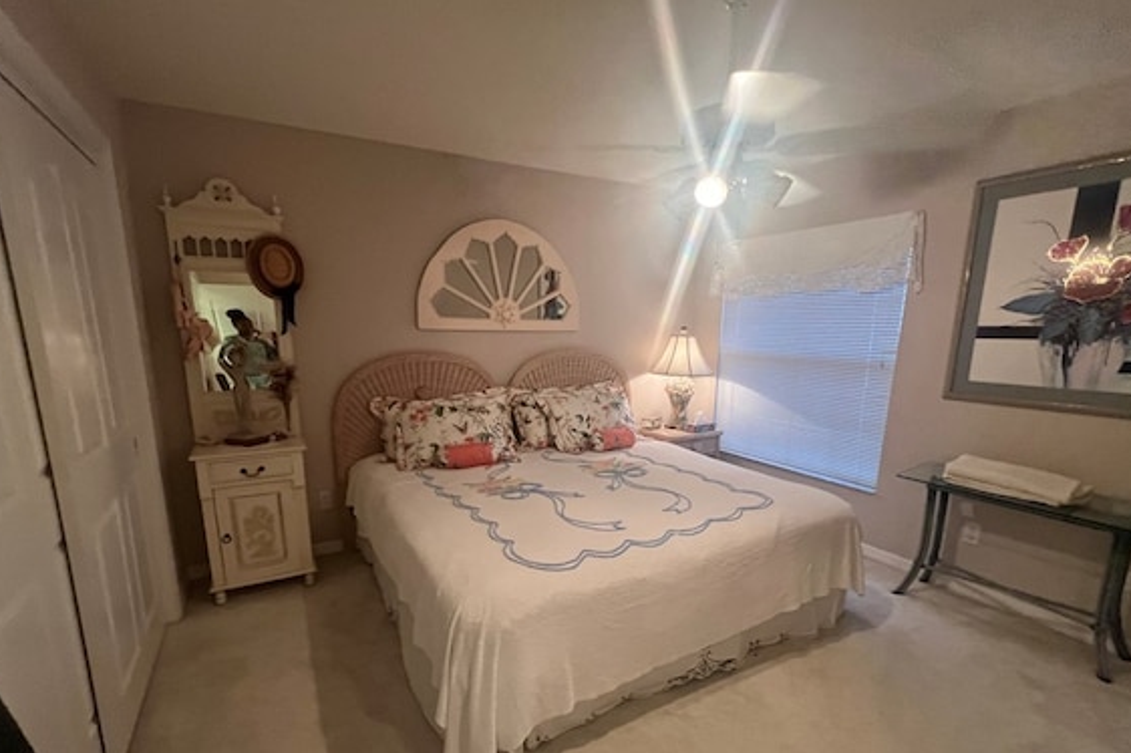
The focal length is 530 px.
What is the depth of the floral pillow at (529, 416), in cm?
328.7
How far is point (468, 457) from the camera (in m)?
2.848
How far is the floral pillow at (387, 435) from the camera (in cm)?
303.7
